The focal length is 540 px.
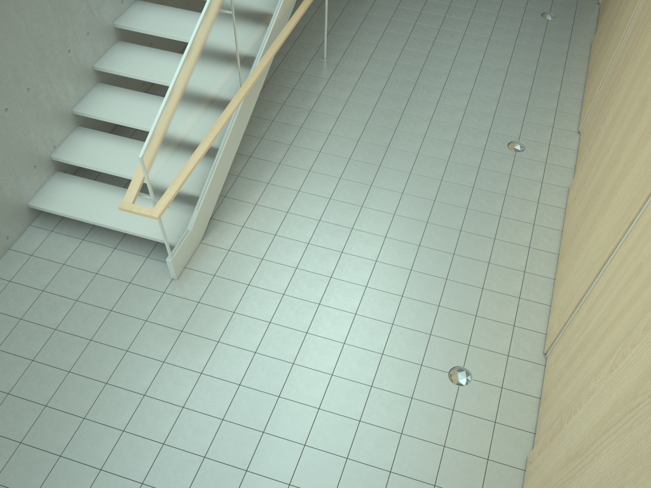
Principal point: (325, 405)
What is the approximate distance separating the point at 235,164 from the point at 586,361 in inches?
156

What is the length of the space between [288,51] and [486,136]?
2.69 metres

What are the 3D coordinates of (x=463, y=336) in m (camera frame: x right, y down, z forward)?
(1.14, -0.57, 4.46)

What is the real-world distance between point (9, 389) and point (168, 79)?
10.6ft

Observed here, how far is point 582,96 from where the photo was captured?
622cm

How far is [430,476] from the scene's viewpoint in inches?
151

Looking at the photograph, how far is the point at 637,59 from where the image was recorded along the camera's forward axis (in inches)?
165

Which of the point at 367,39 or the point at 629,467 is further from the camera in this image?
the point at 367,39

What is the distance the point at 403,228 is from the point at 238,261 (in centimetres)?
158

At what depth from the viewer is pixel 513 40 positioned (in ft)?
22.3

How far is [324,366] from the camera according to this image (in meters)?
4.28

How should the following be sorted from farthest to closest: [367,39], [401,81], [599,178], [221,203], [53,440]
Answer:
[367,39]
[401,81]
[221,203]
[599,178]
[53,440]

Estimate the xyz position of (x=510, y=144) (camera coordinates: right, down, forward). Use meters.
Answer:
(1.97, -2.78, 5.75)

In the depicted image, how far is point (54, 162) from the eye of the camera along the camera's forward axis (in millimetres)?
5044

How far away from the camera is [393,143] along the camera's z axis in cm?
570

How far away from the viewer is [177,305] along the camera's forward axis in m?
4.55

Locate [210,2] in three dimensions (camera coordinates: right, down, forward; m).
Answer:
(-0.85, -2.96, 3.96)

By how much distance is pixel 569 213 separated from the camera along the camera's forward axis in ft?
16.4

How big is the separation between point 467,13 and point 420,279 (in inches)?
189

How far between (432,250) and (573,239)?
46.3 inches

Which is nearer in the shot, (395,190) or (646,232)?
(646,232)

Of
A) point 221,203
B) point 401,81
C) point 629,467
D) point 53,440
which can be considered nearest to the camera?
point 629,467

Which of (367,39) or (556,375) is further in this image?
(367,39)
